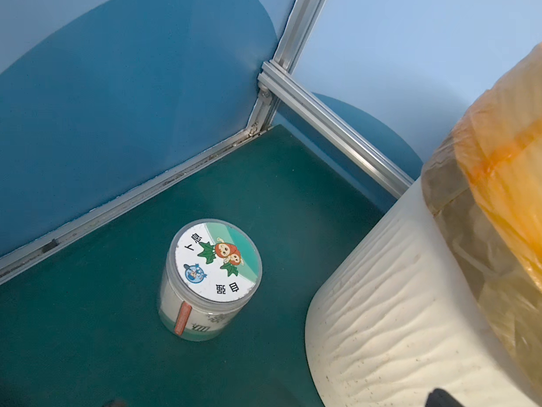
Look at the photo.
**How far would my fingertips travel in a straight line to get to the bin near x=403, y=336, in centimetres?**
Roughly 14.8 cm

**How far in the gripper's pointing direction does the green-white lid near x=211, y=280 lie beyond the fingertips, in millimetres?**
Roughly 134 mm

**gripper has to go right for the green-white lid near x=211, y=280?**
No

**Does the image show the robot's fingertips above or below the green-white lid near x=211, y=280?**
Below

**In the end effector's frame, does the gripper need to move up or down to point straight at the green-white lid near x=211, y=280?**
Down

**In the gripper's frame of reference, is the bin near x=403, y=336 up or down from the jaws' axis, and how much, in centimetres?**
Down: 6.8 cm

